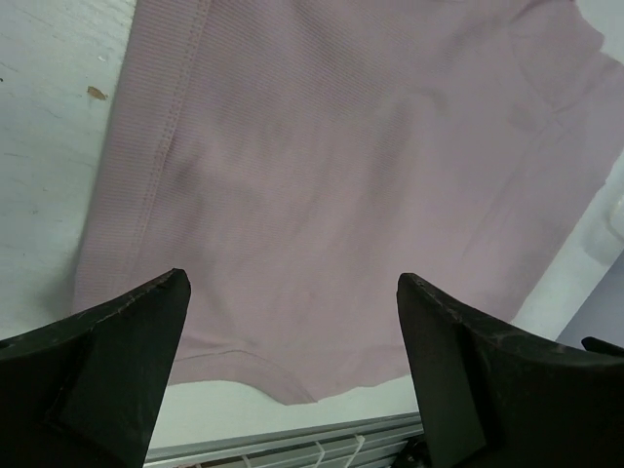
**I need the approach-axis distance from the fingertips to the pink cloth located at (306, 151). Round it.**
9cm

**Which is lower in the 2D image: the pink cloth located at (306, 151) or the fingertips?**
the fingertips

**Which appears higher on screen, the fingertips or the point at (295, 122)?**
the point at (295, 122)

